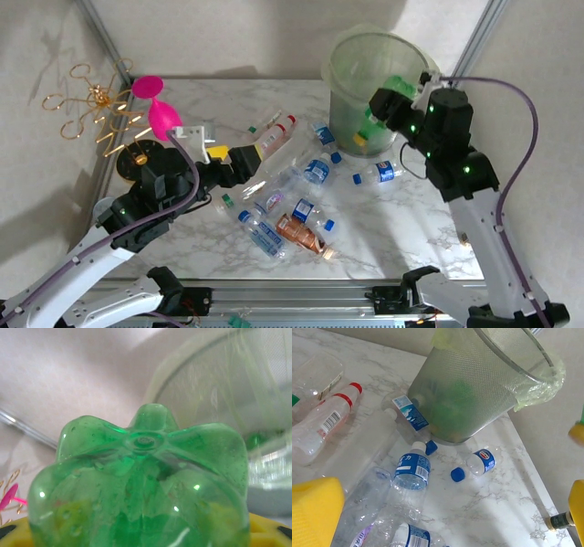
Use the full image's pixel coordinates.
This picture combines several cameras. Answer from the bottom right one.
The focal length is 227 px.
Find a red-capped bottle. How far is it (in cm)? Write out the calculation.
Location: (319, 421)
Endpoints: (310, 411), (332, 435)
Size in the image = sqrt((332 - 310)**2 + (435 - 411)**2) = 33 px
True size ~ 5.2 cm
Distance = focal length * true size / size in the image = 227 * 5.2 / 33 = 35.8 cm
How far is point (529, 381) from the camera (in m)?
0.391
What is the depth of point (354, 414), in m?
0.473
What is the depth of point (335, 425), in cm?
38.8
